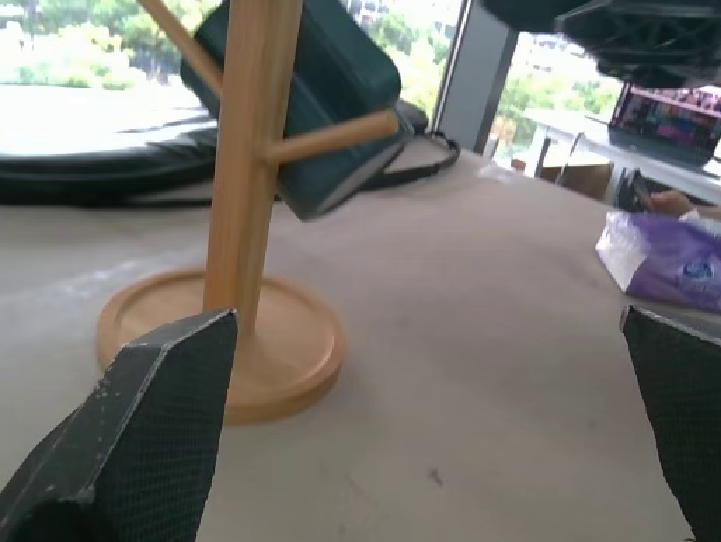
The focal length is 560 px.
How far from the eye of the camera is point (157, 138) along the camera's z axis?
53.2 cm

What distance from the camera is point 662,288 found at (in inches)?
19.58

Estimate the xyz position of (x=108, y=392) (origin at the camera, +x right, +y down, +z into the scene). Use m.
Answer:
(-0.031, 0.015, 0.068)

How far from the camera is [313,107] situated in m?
0.256

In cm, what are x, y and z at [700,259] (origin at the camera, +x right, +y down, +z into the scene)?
(29.8, -1.1, 47.1)

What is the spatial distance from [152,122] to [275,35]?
1.305ft

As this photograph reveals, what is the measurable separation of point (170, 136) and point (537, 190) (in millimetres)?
507

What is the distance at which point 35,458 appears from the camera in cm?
6.2

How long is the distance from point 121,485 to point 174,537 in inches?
0.62

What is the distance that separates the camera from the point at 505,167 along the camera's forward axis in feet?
2.982

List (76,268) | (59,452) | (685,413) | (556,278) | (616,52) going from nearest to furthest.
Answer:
(59,452), (685,413), (616,52), (76,268), (556,278)

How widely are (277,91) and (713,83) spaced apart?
10.06 inches

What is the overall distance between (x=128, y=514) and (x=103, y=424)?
0.035 ft

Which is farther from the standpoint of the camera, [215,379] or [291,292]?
[291,292]

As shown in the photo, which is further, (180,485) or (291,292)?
(291,292)

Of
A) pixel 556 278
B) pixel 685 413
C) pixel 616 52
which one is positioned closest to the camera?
pixel 685 413

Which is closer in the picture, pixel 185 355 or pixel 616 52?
pixel 185 355

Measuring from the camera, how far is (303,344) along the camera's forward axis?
0.308m

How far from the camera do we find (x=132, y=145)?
0.502 m

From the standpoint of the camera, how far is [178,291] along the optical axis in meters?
0.331

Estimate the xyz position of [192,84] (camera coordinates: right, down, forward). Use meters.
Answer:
(-0.084, -0.093, 0.283)

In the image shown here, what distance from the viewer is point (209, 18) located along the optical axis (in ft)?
0.838

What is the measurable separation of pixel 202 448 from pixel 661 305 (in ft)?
1.708
